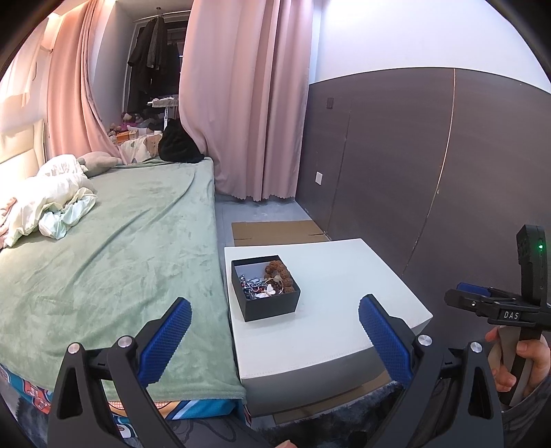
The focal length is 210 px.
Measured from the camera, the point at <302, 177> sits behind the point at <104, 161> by 0.75 meters.
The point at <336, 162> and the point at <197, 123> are 1.09 meters apart.
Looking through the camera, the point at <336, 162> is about 1.36 meters away.
